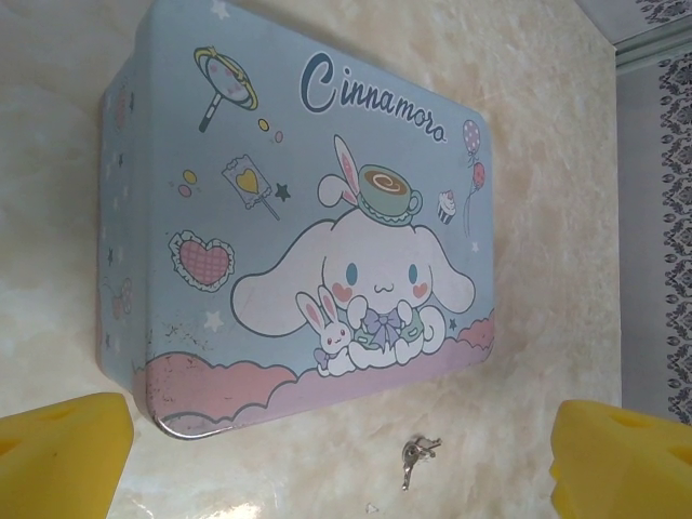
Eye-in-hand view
depth to the point at x=659, y=61 (centimeters): 64
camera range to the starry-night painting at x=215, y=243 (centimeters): not in frame
the point at x=114, y=193 depth (centimeters): 15
light-blue cartoon tin visible: true
